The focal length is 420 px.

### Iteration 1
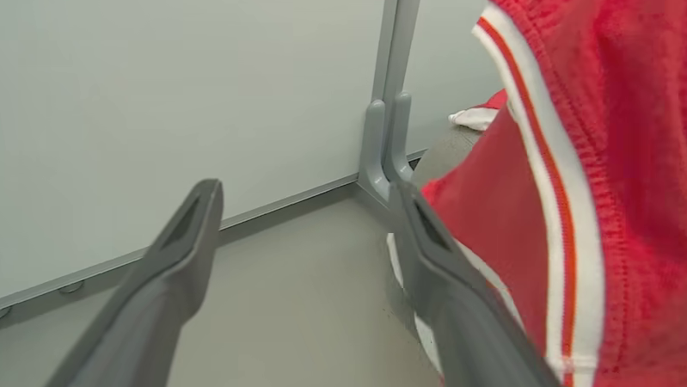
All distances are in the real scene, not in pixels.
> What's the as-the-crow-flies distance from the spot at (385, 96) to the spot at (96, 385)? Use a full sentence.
The actual distance between the spot at (385, 96) and the spot at (96, 385) is close to 79.2 centimeters.

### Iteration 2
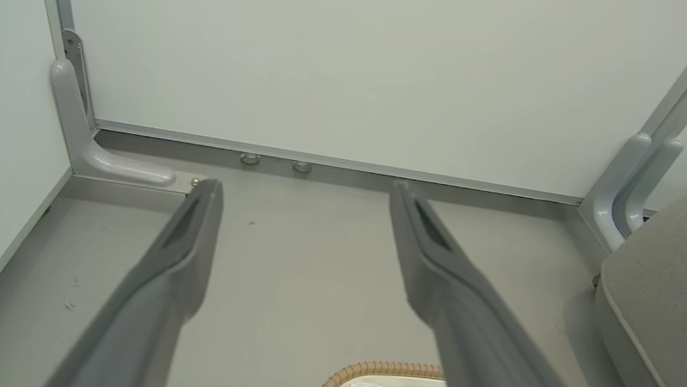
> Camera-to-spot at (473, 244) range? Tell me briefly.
The depth of the spot at (473, 244) is 83.1 centimeters.
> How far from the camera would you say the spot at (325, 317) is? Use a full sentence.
The spot at (325, 317) has a depth from the camera of 62.8 centimeters.
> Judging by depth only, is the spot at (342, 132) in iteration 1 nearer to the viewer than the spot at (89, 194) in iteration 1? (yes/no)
No
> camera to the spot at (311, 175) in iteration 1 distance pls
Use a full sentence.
The distance from the camera to the spot at (311, 175) in iteration 1 is 80.0 centimeters.
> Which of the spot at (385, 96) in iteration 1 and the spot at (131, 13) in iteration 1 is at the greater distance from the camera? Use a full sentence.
Between the spot at (385, 96) in iteration 1 and the spot at (131, 13) in iteration 1, the greater distance from the camera belongs to the spot at (385, 96) in iteration 1.
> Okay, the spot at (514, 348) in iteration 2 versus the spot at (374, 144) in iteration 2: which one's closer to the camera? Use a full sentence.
The spot at (514, 348) in iteration 2 and the spot at (374, 144) in iteration 2 differ in depth, and the closer of them is the spot at (514, 348) in iteration 2.
